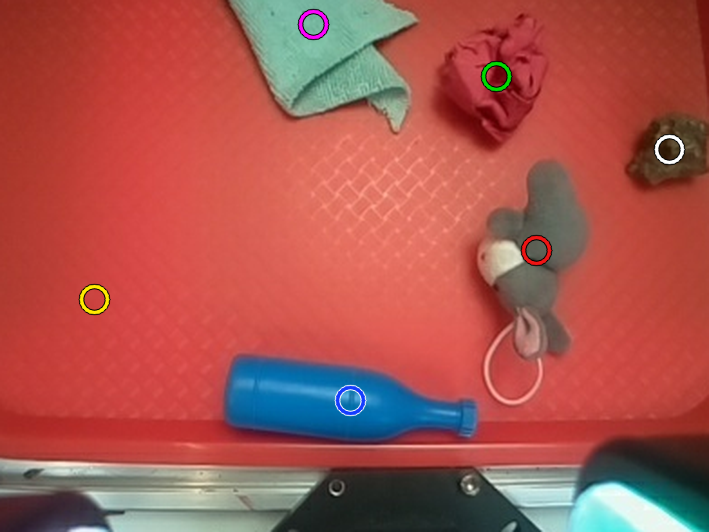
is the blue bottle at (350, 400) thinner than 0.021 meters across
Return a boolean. False
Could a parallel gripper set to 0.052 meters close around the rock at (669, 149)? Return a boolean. True
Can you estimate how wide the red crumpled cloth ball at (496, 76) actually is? About 0.051 meters across.
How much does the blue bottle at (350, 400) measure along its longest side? About 0.114 meters.
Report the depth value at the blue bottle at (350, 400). Around 0.264 meters.
